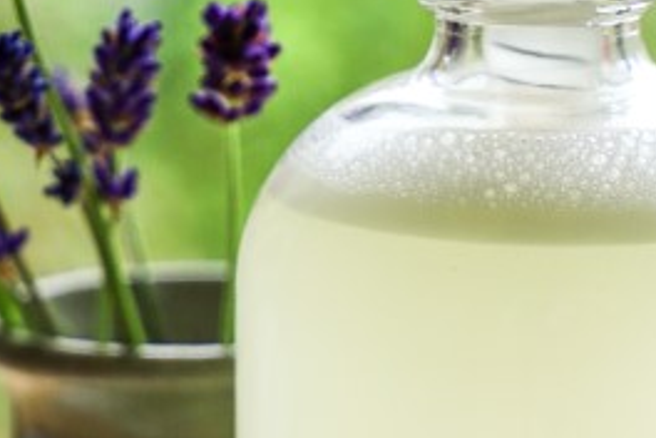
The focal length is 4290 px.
1. Quick one: depth of the lavender sprig at pixel (234, 105)? Report lengths in centimeters.
57.4
2. Let me know the depth of the point at (552, 6). Report lengths in centimeters.
54.3
3. Can you tell how far the point at (406, 143) is from the camera? Report lengths in centimeters.
54.3
4. depth of the point at (475, 399)
Report lengths in centimeters.
53.1
5. Where along the depth axis is the point at (65, 434), counting from the camera? Report lengths in centimeters.
60.4
6. I want to know how far the lavender sprig at pixel (234, 105) is from the point at (552, 6). Report lengths in centimeters.
5.4
